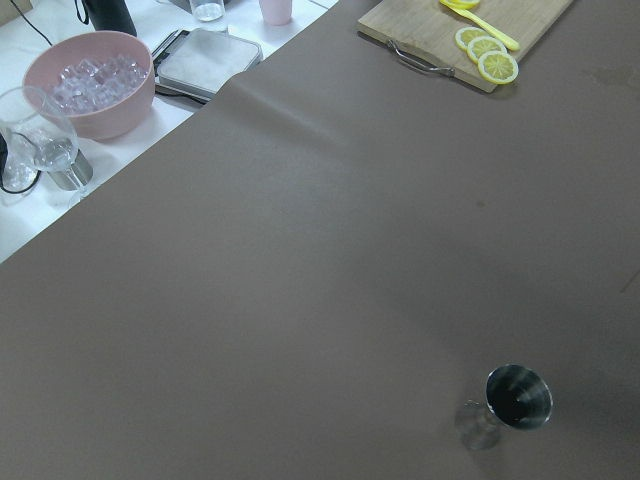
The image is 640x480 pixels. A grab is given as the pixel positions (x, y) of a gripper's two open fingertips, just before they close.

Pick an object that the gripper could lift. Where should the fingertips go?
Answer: [[478, 365], [538, 445]]

